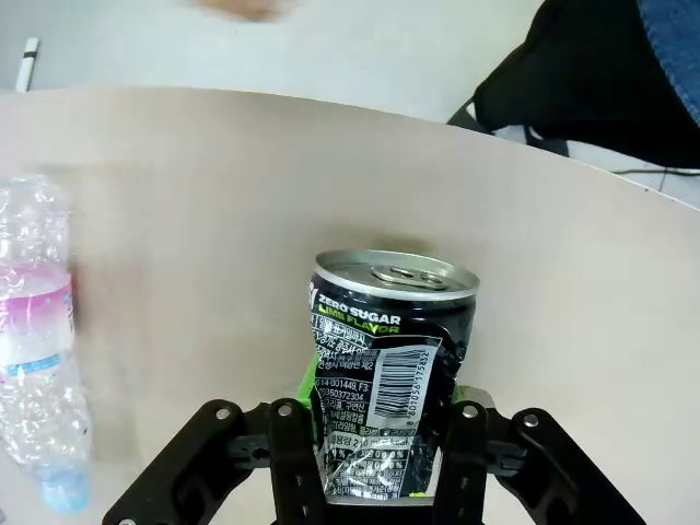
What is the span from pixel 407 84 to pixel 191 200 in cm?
92.5

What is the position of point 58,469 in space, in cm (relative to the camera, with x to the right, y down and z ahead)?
(-15.0, 10.4, 14.5)

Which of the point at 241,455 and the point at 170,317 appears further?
the point at 170,317

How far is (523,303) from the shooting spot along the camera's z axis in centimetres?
15.1

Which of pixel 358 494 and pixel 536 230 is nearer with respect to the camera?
pixel 358 494

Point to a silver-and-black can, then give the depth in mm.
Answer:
(388,350), 103 mm

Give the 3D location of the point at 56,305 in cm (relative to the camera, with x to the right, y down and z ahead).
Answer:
(-12.1, 1.5, 13.1)

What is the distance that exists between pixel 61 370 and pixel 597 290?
0.786 ft

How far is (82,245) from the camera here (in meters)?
0.15

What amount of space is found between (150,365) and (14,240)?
83mm

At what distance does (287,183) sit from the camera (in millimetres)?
144

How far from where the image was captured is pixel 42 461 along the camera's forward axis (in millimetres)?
138

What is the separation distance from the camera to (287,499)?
0.243 ft

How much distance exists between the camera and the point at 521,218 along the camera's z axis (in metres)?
0.14

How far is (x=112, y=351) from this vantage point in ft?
0.53

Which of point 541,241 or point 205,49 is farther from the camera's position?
point 205,49

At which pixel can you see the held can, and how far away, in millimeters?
(385, 383), 105 millimeters

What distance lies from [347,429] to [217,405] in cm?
3.9

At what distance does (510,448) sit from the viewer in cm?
9.5
